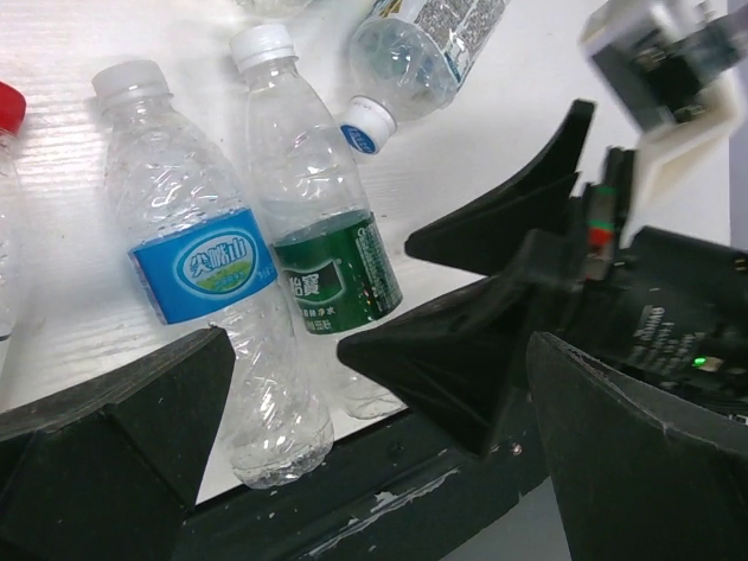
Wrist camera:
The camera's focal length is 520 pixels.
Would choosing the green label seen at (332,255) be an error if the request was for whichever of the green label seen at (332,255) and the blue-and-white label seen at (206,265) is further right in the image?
No
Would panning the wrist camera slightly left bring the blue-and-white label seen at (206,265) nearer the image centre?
Yes
